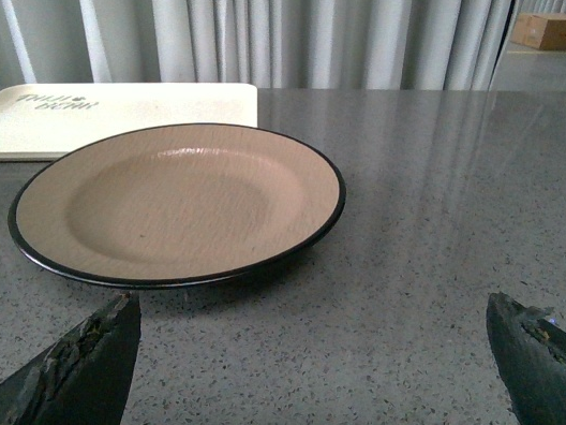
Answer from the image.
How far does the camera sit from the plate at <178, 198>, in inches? 13.3 in
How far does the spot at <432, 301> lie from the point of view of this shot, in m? 0.273 m
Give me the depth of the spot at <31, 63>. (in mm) 668 mm
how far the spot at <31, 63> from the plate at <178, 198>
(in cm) 51.5 cm
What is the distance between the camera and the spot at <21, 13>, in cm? 63.0 cm
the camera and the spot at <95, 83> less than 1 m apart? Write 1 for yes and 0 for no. 1
